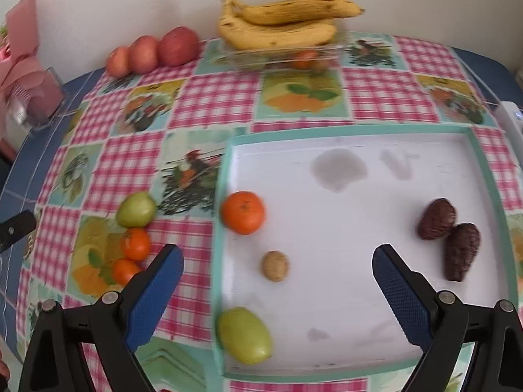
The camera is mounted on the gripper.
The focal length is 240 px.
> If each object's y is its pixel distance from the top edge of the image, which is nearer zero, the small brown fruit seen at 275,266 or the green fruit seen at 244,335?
the small brown fruit
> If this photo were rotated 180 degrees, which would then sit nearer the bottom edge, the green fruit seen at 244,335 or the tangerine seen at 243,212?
the tangerine
